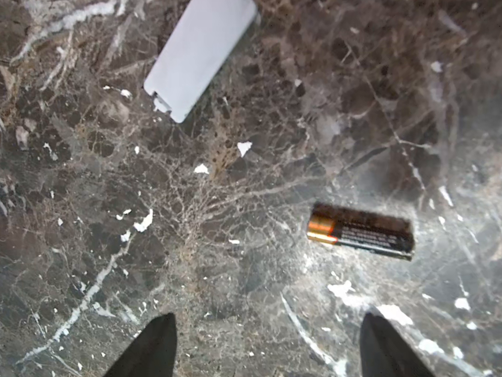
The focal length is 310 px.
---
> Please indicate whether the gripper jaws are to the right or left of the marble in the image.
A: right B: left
B
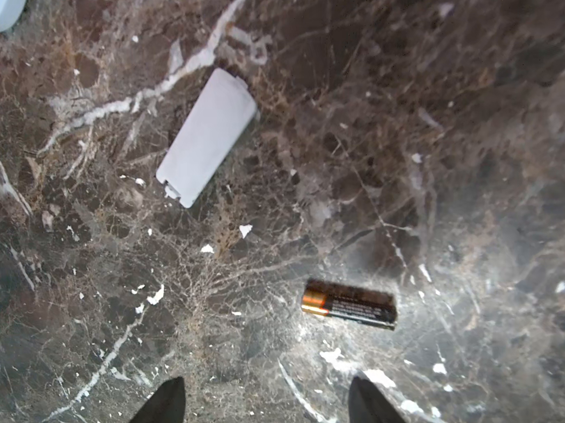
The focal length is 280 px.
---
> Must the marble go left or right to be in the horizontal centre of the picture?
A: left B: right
A
